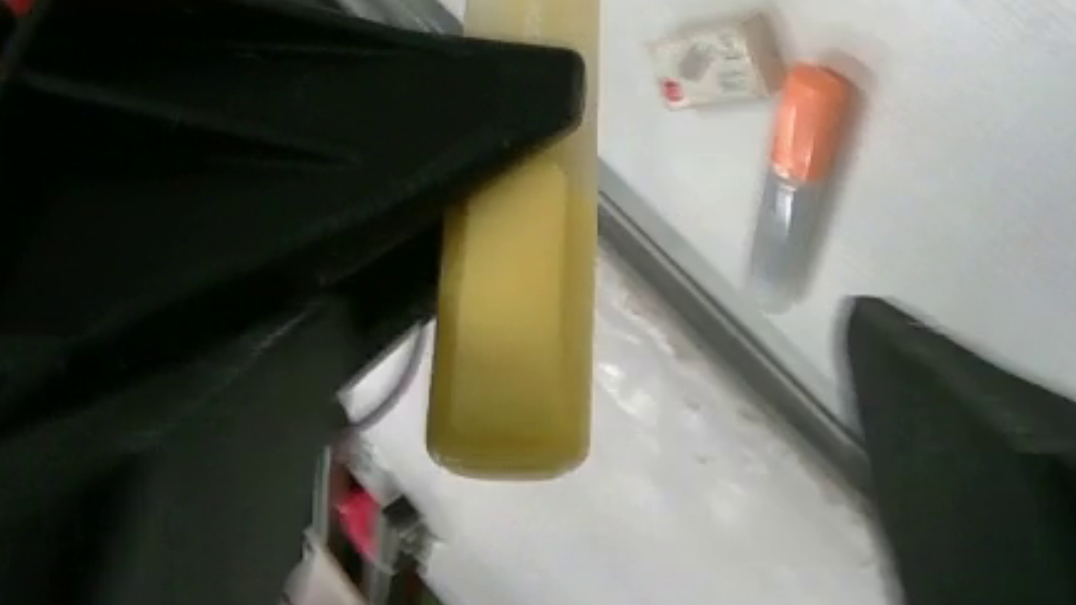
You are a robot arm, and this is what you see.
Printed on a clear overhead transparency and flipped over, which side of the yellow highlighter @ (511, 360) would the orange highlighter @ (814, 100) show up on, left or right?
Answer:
left
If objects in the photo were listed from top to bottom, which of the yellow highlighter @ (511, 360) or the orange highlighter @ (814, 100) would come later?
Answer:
the yellow highlighter
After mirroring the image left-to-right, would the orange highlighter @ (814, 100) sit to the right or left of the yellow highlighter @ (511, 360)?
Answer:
left
